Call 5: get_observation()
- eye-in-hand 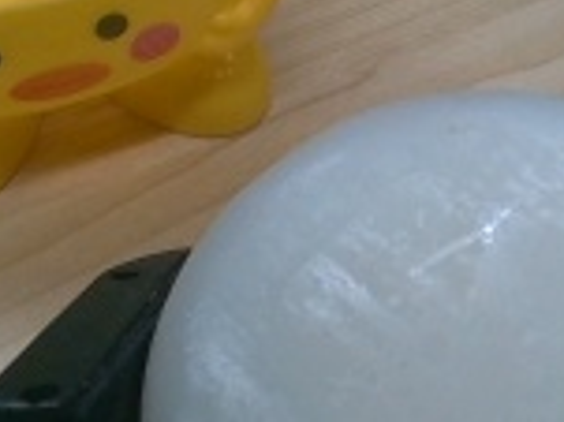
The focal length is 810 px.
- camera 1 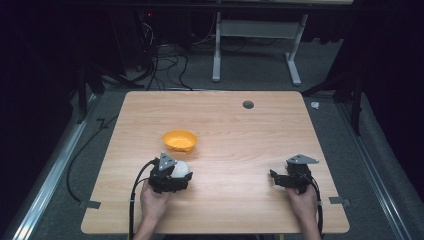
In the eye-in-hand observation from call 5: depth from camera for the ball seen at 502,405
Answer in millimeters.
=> Its depth is about 64 millimeters.
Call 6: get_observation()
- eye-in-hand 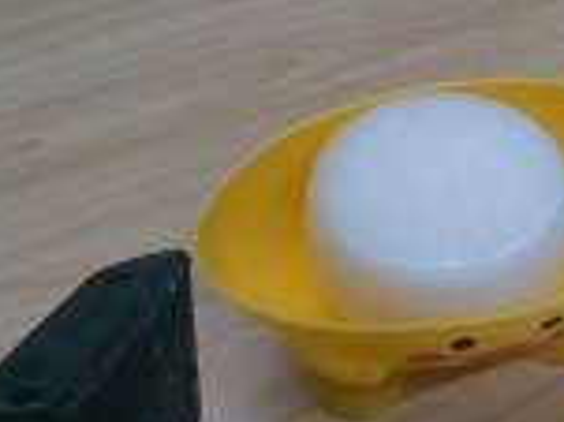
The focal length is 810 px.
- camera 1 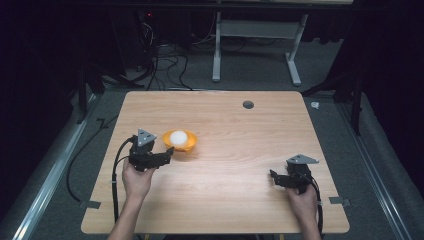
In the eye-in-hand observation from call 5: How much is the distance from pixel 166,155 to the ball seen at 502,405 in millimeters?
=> Straight line: 136 millimeters.
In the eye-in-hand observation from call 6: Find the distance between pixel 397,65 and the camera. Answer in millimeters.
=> About 310 millimeters from the camera.
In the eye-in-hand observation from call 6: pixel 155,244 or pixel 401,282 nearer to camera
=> Pixel 401,282 is closest.
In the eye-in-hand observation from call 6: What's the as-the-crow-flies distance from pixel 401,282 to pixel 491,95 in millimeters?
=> About 72 millimeters.
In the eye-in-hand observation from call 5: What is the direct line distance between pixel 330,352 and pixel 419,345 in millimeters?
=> My estimate is 8 millimeters.
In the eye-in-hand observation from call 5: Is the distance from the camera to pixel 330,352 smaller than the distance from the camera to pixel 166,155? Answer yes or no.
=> Yes
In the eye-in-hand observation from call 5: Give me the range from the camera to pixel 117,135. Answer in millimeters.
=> Close to 194 millimeters.
